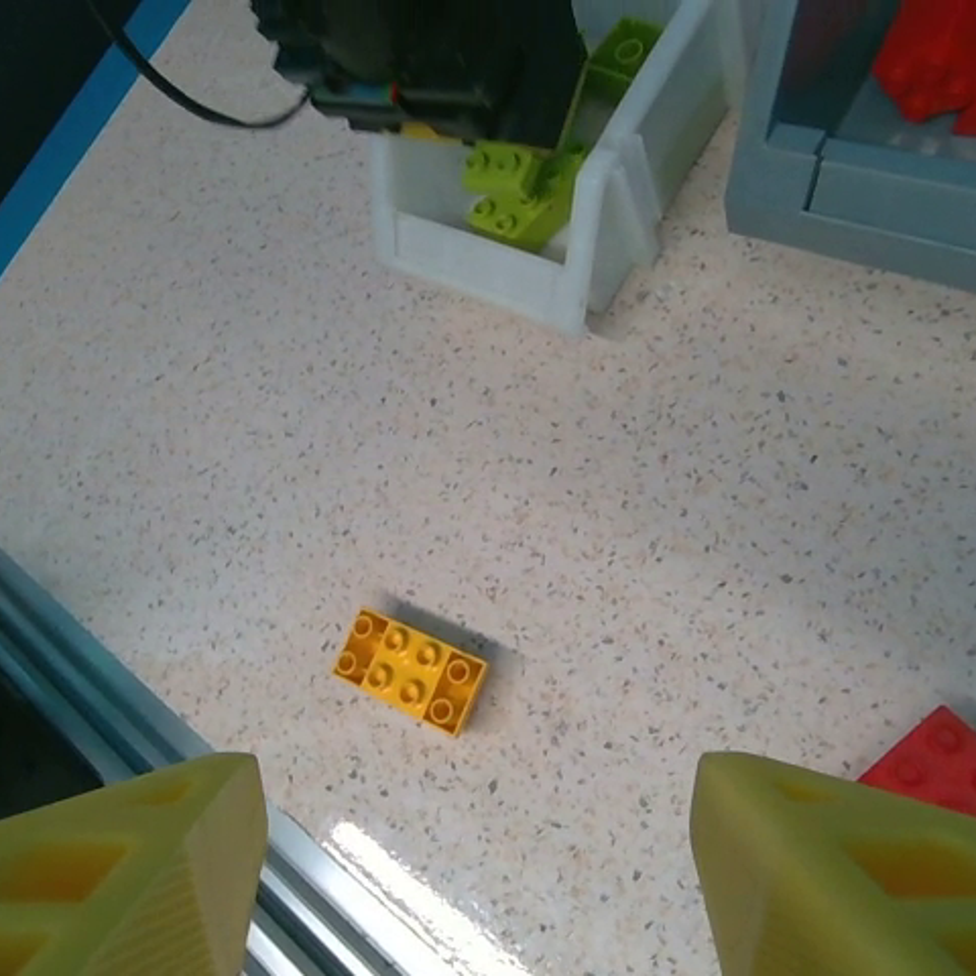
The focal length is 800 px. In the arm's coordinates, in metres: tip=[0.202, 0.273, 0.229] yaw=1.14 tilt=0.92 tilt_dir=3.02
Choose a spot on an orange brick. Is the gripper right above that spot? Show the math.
Orange brick: at (411, 672)
Spot straight below the gripper: (707, 813)
Error right in the picture: about -0.106 m
Error up in the picture: about 0.055 m
Picture right, in the arm's axes = (cos(yaw), sin(yaw)) = (cos(1.14), sin(1.14)) = (0.418, 0.909)
Picture up, in the arm's axes = (-sin(yaw), cos(yaw)) = (-0.909, 0.418)
Move = error right * picture right + error up * picture up = -0.106 * (0.418, 0.909) + 0.055 * (-0.909, 0.418) = (-0.094, -0.073) m
Goal = tip + move = (0.202, 0.273) + (-0.094, -0.073) = (0.108, 0.200) m
Distance to move = sqrt((-0.094)^2 + (-0.073)^2) = 0.119 m
Lined up (within 0.02 m)? 0.119 >= 0.02, so no
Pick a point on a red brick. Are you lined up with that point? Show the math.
Red brick: at (944, 769)
Spot straight below the gripper: (707, 813)
Error right in the picture: about 0.073 m
Error up in the picture: about 0.011 m
Picture right, in the arm's axes = (cos(yaw), sin(yaw)) = (cos(1.14), sin(1.14)) = (0.418, 0.909)
Picture up, in the arm's axes = (-sin(yaw), cos(yaw)) = (-0.909, 0.418)
Move = error right * picture right + error up * picture up = 0.073 * (0.418, 0.909) + 0.011 * (-0.909, 0.418) = (0.021, 0.071) m
Goal = tip + move = (0.202, 0.273) + (0.021, 0.071) = (0.223, 0.344) m
Distance to move = sqrt(0.021^2 + 0.071^2) = 0.074 m
Lined up (within 0.02 m)? 0.074 >= 0.02, so no
